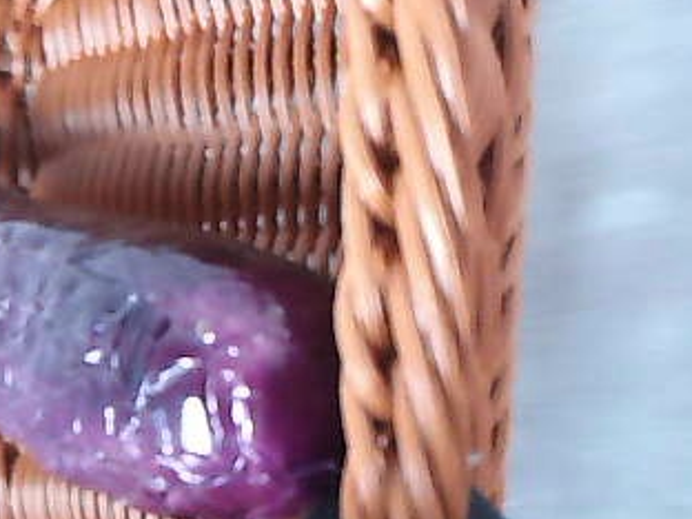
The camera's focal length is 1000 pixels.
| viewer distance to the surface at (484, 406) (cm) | 12.0 |
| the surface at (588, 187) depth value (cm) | 25.4 |
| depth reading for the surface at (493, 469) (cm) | 13.3 |
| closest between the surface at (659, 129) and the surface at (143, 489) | surface at (143, 489) |
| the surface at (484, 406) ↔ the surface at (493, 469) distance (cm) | 1.7 |
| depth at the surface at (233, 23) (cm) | 21.4 |
